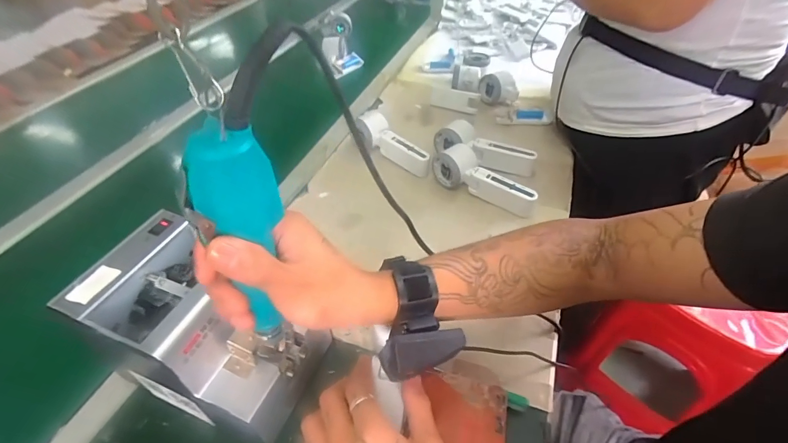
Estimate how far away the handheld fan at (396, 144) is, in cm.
67.3
